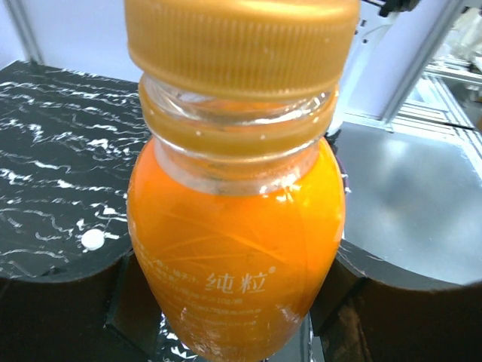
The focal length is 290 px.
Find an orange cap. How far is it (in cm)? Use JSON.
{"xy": [261, 50], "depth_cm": 4.6}
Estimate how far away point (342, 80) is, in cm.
45.4
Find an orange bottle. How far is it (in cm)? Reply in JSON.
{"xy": [236, 199], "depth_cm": 6.6}
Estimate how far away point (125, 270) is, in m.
0.084
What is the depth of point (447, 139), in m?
0.814
